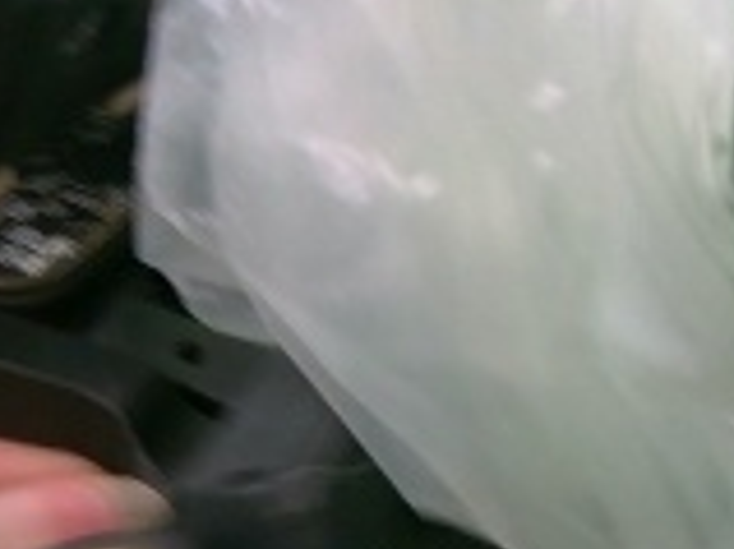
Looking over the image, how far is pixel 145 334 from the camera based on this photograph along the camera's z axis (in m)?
0.12

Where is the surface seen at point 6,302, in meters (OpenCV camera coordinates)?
(-0.037, 0.003, 0.115)

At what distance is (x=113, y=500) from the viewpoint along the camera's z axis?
0.357ft

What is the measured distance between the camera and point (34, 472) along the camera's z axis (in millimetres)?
111

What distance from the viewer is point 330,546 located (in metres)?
0.08

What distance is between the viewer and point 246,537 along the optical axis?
75 millimetres

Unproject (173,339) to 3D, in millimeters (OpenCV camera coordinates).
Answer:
(-21, 7, 119)

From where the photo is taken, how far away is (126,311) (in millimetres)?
120

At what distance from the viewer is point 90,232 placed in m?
0.12

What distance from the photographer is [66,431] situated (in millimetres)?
112

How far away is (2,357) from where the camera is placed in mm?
110
